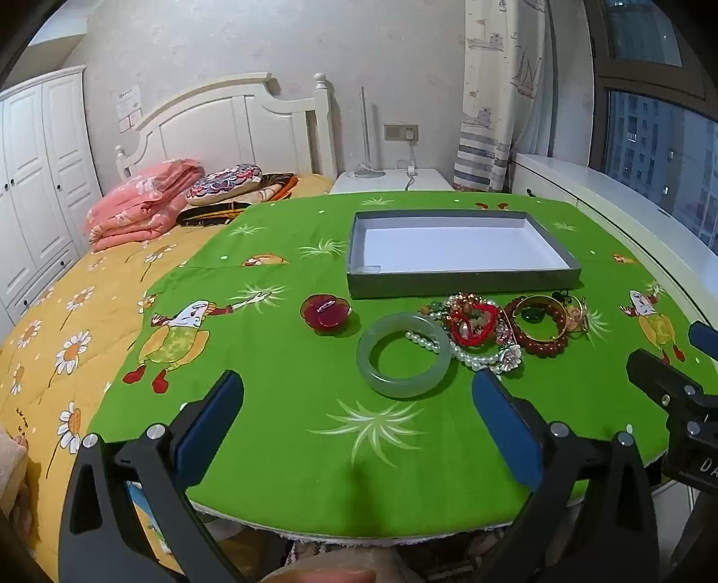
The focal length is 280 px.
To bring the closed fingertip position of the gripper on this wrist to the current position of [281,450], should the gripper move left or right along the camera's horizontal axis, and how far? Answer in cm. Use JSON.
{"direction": "left", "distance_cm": 5.6}

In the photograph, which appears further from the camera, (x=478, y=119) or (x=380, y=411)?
(x=478, y=119)

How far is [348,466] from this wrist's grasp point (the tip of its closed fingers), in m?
0.089

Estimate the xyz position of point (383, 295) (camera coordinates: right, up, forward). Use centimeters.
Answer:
(2.7, 0.0, 29.8)

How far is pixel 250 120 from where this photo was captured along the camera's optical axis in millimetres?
1178

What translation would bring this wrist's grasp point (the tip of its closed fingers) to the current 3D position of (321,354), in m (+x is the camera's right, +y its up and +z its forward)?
(-0.033, -0.019, 0.115)

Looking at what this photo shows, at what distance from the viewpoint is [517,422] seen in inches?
2.83

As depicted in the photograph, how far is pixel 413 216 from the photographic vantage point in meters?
0.413

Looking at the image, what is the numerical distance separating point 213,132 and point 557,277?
1.665 m

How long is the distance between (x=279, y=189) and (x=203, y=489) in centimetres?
121.1

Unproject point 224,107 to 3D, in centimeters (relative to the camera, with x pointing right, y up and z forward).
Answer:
(-72.5, 101.7, 111.6)

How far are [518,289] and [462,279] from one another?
0.076 meters

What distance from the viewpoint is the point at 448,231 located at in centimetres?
40.6

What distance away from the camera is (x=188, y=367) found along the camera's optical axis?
0.784 feet

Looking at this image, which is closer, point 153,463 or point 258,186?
point 153,463

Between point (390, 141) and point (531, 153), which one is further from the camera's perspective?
point (390, 141)

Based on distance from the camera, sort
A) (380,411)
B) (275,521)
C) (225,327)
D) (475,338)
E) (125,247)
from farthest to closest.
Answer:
(125,247) → (225,327) → (475,338) → (380,411) → (275,521)

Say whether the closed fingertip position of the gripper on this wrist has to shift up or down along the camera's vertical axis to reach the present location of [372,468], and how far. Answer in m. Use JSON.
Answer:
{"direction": "down", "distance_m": 0.082}

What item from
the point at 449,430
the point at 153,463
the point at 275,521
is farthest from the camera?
the point at 449,430

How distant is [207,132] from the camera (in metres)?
1.202

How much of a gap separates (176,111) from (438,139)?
59.74 inches

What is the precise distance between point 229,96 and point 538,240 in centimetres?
154.6

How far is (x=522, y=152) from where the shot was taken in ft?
2.605

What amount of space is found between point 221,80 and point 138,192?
72.8cm

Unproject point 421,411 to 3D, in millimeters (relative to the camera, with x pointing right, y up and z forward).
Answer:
(47, -88, 191)

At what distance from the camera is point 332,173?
135.4 centimetres

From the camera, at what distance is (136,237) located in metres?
1.025
